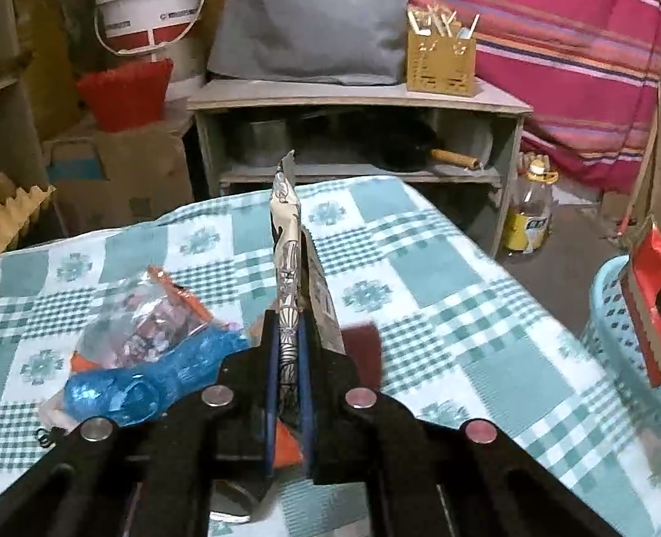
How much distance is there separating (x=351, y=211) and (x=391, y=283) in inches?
5.44

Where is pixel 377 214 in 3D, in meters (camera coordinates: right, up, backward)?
(0.059, 0.066, -0.475)

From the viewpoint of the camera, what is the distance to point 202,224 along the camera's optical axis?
1.461ft

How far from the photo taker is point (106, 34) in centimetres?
73.6

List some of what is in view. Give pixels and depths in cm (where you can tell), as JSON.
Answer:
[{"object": "clear bag", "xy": [144, 324]}, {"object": "worktop", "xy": [445, 305], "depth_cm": 35.4}, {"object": "printed brown-and-silver packet", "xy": [288, 242]}]

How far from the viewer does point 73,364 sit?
0.810 ft

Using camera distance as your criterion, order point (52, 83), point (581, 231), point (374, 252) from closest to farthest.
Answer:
point (374, 252) → point (52, 83) → point (581, 231)

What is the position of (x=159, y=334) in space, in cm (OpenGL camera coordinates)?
(-12.8, -5.3, -27.1)

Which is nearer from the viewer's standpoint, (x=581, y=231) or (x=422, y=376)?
(x=422, y=376)

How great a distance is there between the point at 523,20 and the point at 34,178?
1.390 metres

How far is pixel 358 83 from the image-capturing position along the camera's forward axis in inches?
30.99

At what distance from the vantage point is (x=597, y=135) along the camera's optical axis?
3.793 feet

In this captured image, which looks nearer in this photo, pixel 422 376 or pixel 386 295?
pixel 422 376

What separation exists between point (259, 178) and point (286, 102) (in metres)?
0.214

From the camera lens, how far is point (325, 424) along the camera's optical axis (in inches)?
2.87

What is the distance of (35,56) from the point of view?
0.575m

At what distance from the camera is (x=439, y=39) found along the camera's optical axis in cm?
69.2

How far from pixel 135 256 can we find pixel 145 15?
69.1 cm
